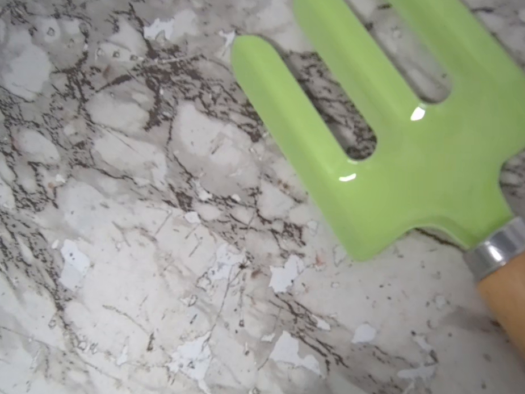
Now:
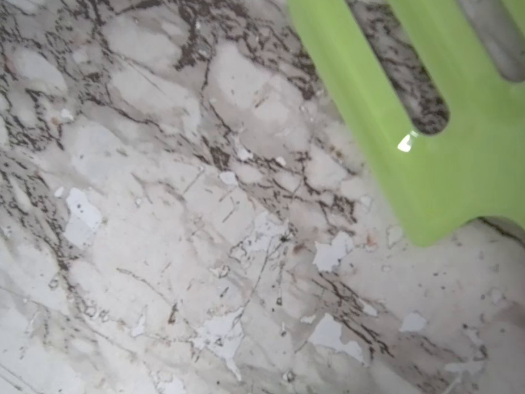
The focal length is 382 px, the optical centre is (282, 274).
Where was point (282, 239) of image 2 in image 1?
[241, 267]
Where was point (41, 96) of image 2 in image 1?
[39, 166]
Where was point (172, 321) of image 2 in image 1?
[150, 349]
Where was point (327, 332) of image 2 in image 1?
[286, 348]
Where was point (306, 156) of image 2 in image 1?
[257, 191]
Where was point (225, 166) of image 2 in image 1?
[188, 207]
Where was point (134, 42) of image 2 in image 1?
[111, 112]
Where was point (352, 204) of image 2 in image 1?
[300, 228]
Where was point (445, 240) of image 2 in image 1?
[388, 253]
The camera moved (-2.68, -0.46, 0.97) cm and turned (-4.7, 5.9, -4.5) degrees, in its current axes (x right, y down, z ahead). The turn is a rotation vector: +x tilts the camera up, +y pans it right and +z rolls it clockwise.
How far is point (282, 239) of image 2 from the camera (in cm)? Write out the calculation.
In image 1: (241, 267)
Lens distortion: small
With the camera's turn undone = (241, 267) rotated by (4.7, -5.9, 4.5) degrees = (202, 230)
Disparity in x = 202 − 282 = -80 px
Pixels from centre = 202 − 282 = -80 px
Depth = (focal length × move right − pixels from centre × move ahead) / disparity = (382 × (-2.68) − (-80) × 0.97) / (-80) = (-1023.76 − (-77.6)) / (-80) = -946.16 / (-80) = 11.8 cm
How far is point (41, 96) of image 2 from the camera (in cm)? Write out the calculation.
In image 1: (39, 166)
Lens distortion: small, but non-square pixels can throw off triangulation
Depth by eye ≈ 12.6 cm
